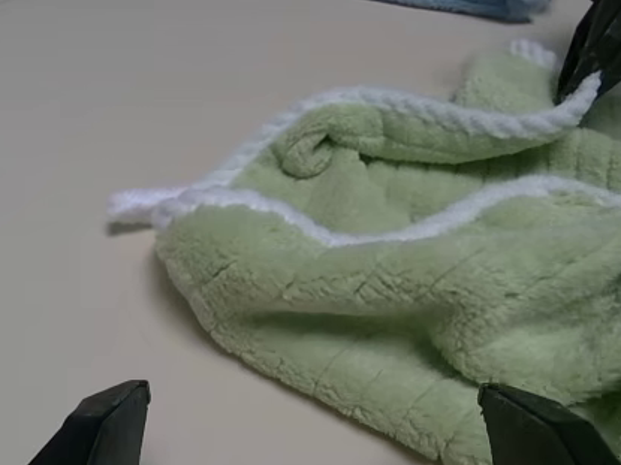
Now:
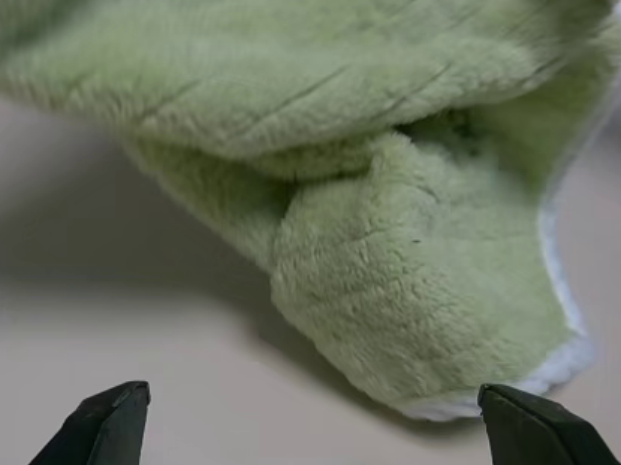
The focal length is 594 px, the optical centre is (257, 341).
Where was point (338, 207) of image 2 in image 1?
moved
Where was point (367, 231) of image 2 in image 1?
moved
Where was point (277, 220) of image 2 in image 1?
moved
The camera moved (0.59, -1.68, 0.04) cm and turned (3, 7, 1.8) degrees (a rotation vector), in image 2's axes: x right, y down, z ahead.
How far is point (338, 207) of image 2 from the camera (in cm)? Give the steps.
Match in image 1: it moved, so can't triangulate
Estimated depth ~ 17.5 cm
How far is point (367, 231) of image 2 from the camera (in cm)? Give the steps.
Match in image 1: it moved, so can't triangulate
Estimated depth ~ 16.8 cm
